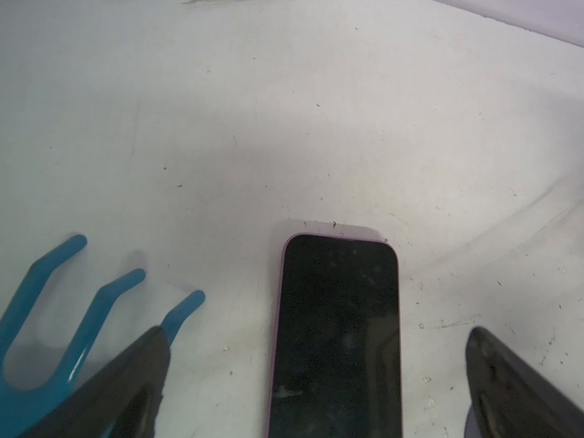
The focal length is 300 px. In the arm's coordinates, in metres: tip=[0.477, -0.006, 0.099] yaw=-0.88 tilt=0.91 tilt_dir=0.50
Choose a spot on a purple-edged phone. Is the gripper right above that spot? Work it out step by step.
Purple-edged phone: at (339, 354)
Where the gripper would land: (291, 333)
Offset right in the picture ≈ 0.027 m
Offset up in the picture ≈ -0.010 m
Picture right, in the arm's axes = (cos(yaw), sin(yaw)) = (cos(-0.88), sin(-0.88)) = (0.637, -0.771)
Picture up, in the arm's axes = (-sin(yaw), cos(yaw)) = (0.771, 0.637)
Move = offset right × picture right + offset up × picture up = 0.027 × (0.637, -0.771) + (-0.010) × (0.771, 0.637) = (0.009, -0.027) m
Goal = tip + move = (0.477, -0.006) + (0.009, -0.027) = (0.486, -0.033) m
Distance to move = √(0.009² + (-0.027)²) = 0.028 m
Lined up (within 0.02 m)? 0.028 ≥ 0.02, so no
